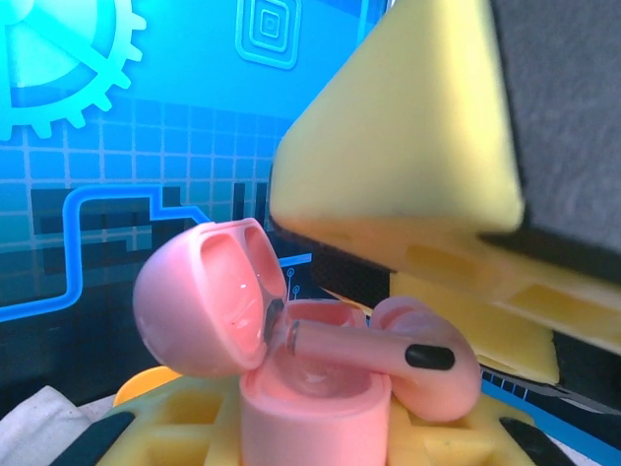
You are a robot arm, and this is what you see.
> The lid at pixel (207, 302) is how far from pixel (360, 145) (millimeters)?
30 mm
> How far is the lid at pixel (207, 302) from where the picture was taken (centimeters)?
5.4 cm
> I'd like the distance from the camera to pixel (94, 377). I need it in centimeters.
51.9 cm
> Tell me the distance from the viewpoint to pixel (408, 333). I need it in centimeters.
6.0 cm
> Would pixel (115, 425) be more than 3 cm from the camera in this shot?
Yes
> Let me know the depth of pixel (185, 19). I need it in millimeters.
490 mm
